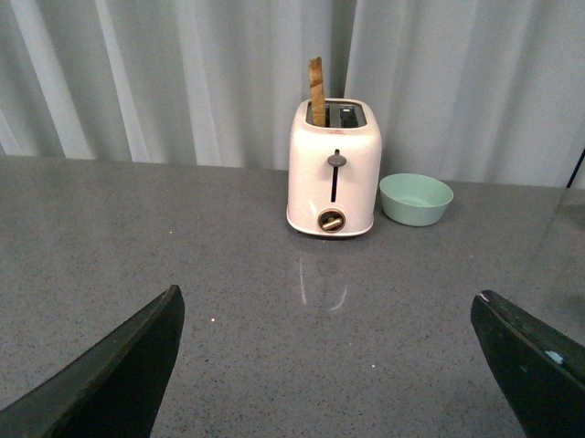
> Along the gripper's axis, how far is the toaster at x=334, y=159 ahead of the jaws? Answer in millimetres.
359 mm
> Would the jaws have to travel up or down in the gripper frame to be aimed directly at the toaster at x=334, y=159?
Down
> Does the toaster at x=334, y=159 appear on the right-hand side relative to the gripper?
Yes
